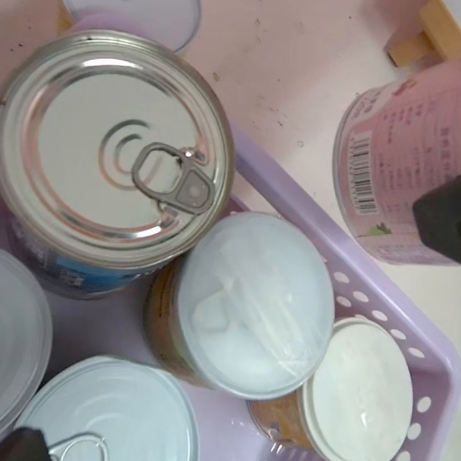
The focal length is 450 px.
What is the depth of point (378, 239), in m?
0.186
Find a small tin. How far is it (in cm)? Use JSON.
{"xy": [113, 153], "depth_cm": 16.4}
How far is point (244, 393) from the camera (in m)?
0.187
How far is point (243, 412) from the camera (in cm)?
26.7
